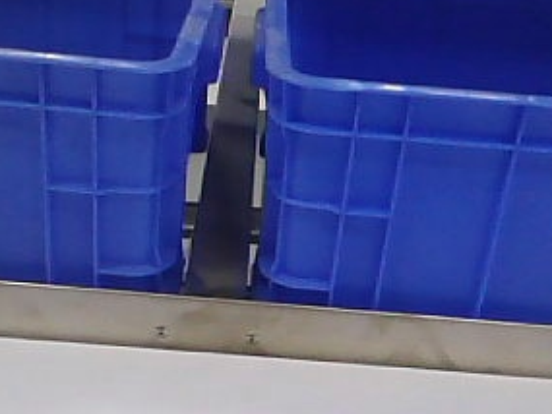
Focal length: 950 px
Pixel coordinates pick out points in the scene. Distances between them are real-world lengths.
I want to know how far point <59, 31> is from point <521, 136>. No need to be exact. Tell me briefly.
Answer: Straight-line distance, point <59, 31> to point <521, 136>: 448mm.
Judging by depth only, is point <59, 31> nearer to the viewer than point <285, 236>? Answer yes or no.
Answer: No.
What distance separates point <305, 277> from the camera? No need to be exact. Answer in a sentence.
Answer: In camera coordinates, point <305, 277> has a depth of 592mm.
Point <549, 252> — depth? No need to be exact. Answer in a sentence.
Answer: By my estimate, point <549, 252> is 581mm from the camera.
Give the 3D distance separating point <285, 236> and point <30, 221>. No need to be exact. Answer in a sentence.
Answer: distance from point <285, 236> to point <30, 221> is roughly 154mm
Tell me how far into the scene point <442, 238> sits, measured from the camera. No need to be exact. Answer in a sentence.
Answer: The estimated depth of point <442, 238> from the camera is 577mm.
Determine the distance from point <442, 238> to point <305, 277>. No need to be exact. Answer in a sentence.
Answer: As the crow flies, point <442, 238> to point <305, 277> is 87mm.
